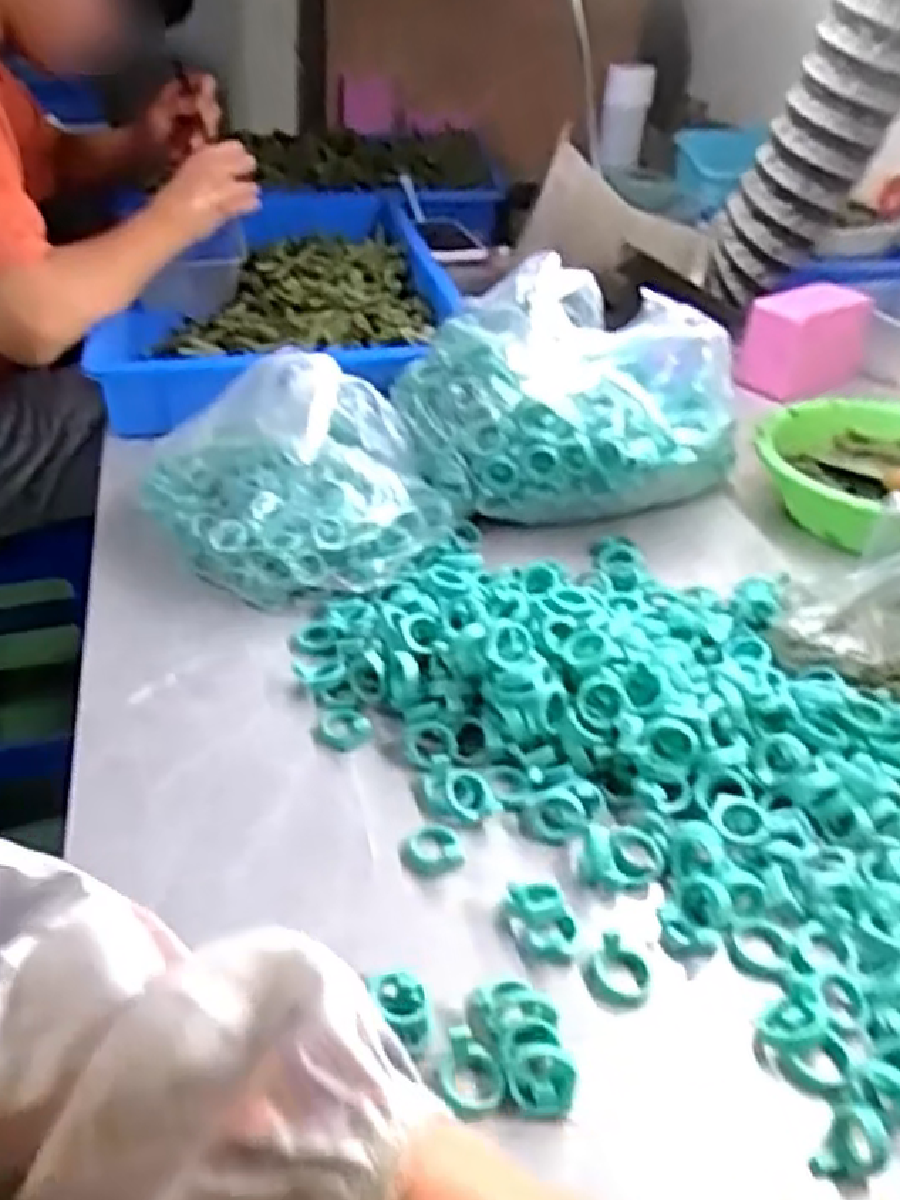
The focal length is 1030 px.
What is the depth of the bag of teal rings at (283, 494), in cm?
75.8
